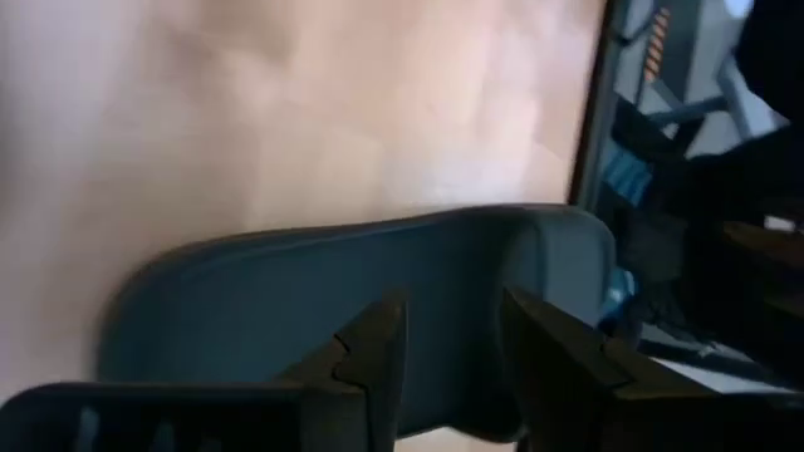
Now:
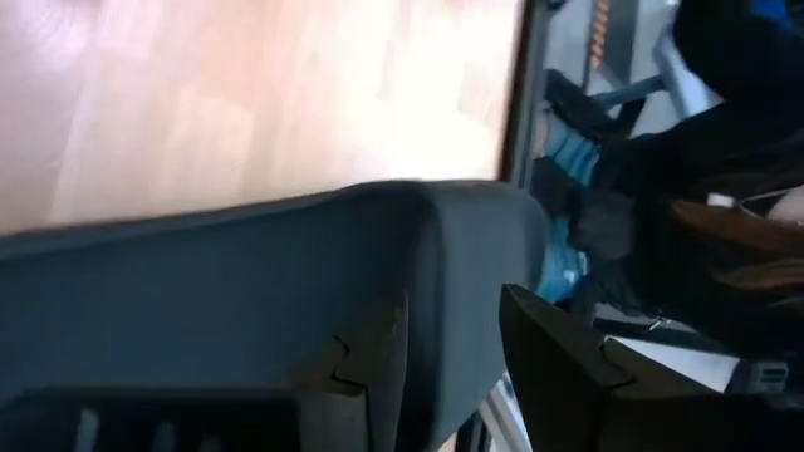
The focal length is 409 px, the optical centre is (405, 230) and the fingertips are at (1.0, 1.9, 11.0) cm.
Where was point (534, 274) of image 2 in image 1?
[603, 294]
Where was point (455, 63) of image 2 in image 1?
[534, 102]
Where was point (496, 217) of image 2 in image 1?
[574, 240]
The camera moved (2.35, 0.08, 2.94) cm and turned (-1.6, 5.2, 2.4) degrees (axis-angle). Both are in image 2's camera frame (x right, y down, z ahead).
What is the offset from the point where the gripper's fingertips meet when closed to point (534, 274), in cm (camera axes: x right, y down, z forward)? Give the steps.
In image 1: (603, 294)
Lens distortion: small
Corrected for the turn = (603, 294) rotated by (1.6, -5.2, -2.4) degrees = (561, 273)
Shift in x = 561 - 534 = 27 px
Pixels from centre = 561 - 405 = 156 px
Depth = (focal length * move right - pixels from centre * move ahead) / shift = (409 * 2.35 - 156 * 2.94) / 27 = (961.15 - 458.64) / 27 = 502.51 / 27 = 18.6 cm
Right of the camera = (x - centre x) * depth / focal length = (534 - 405) * 18.6 / 409 = 5.9 cm
Down from the camera = (y - centre y) * depth / focal length = (274 - 230) * 18.6 / 409 = 2.0 cm
From the fingertips = (right, down, depth) - fingertips = (5.9, 2.0, 18.6) - (1.0, 1.9, 11.0) = (4.9, 0.1, 7.6) cm
Would closing now pinch that exact spot? no
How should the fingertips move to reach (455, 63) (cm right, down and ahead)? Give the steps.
In image 1: (534, 102)
Lens distortion: small
Corrected for the turn = (534, 102) rotated by (1.6, -5.2, -2.4) degrees = (490, 88)
Shift in x = 490 - 455 = 35 px
Pixels from centre = 490 - 405 = 85 px
Depth = (focal length * move right - pixels from centre * move ahead) / shift = (409 * 2.35 - 85 * 2.94) / 35 = (961.15 - 249.9) / 35 = 711.25 / 35 = 20.3 cm
Right of the camera = (x - centre x) * depth / focal length = (455 - 405) * 20.3 / 409 = 2.5 cm
Down from the camera = (y - centre y) * depth / focal length = (63 - 230) * 20.3 / 409 = -8.3 cm
From the fingertips = (right, down, depth) - fingertips = (2.5, -8.3, 20.3) - (1.0, 1.9, 11.0) = (1.5, -10.2, 9.3) cm
Would closing now pinch that exact spot? no
